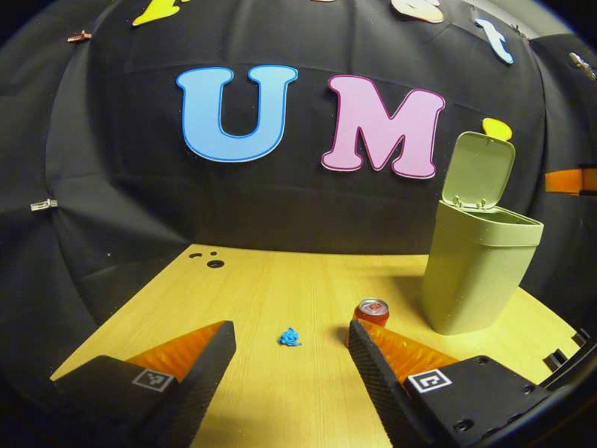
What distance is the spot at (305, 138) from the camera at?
About 63.0 centimetres.
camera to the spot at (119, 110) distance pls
Roughly 54.0 centimetres.
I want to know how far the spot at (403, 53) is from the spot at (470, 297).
I'd say 74.0 centimetres.
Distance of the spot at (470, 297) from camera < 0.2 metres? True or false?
False
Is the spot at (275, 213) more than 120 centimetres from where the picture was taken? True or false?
False
